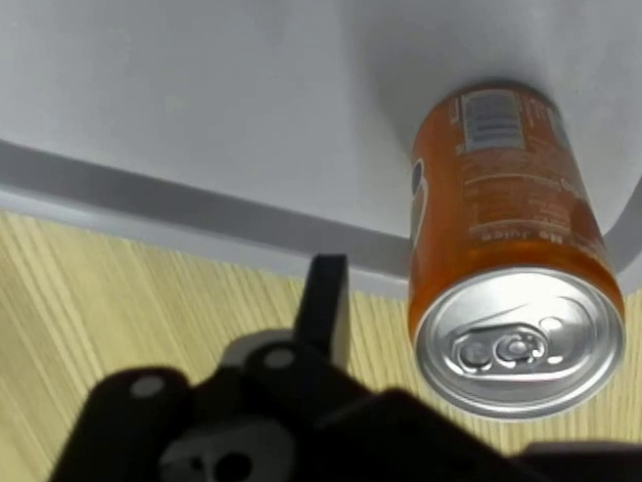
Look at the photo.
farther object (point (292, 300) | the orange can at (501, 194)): Point (292, 300).
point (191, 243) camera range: 0.296 metres.
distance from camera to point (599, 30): 0.240 metres.
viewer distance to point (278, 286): 0.327 metres.
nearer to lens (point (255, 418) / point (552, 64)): Point (255, 418).
